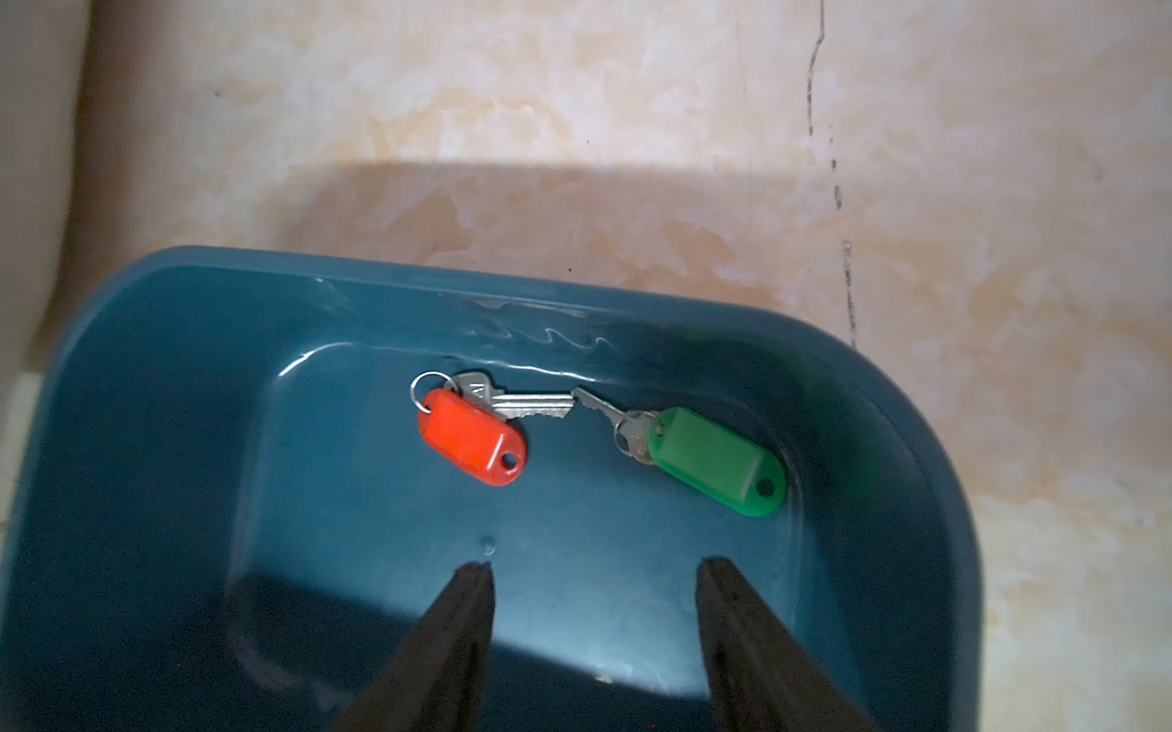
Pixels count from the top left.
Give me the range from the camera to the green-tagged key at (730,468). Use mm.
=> around 142 mm
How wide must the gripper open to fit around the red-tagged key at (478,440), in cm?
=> around 2.3 cm
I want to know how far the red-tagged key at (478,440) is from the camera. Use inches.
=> around 6.2 in
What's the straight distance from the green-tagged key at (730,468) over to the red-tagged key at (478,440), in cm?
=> around 9.3 cm
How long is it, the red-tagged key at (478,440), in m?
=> around 0.044 m
